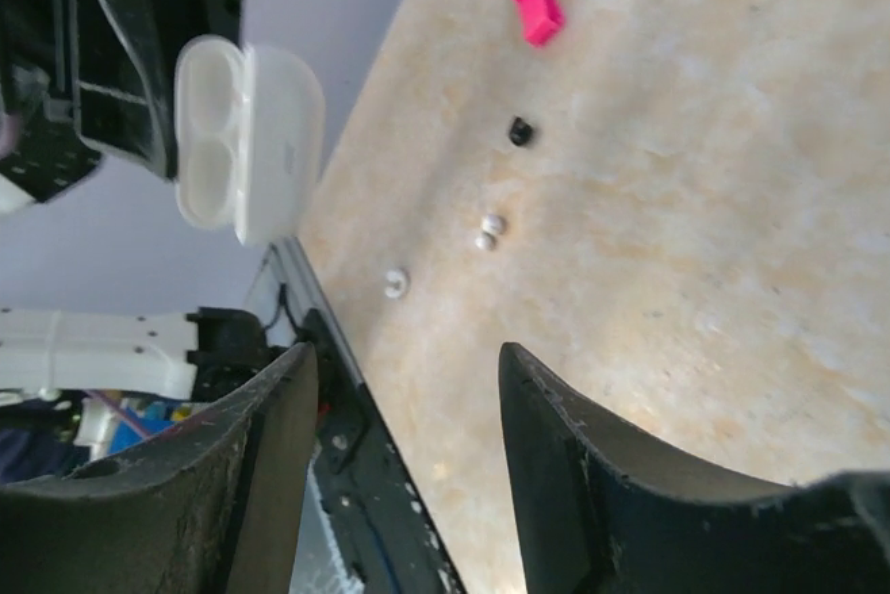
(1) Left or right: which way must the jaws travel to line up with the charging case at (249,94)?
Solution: Looks like left.
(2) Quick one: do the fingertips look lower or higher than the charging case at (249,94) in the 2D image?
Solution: In the 2D image, the fingertips appear lower than the charging case at (249,94).
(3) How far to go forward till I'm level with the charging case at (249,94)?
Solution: The charging case at (249,94) is 8.0cm ahead.
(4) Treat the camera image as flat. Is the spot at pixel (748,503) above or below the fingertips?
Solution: In the camera image, the spot at pixel (748,503) is below the fingertips.
